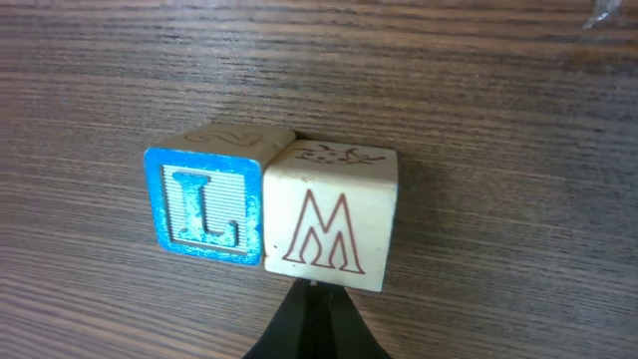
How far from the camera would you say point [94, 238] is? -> Estimated at 14 cm.
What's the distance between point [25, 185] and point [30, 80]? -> About 5 cm.
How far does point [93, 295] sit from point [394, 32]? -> Straight line: 17 cm.
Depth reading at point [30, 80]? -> That's 11 cm.
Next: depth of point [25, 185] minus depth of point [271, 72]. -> 4 cm more distance.
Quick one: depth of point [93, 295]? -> About 15 cm from the camera.
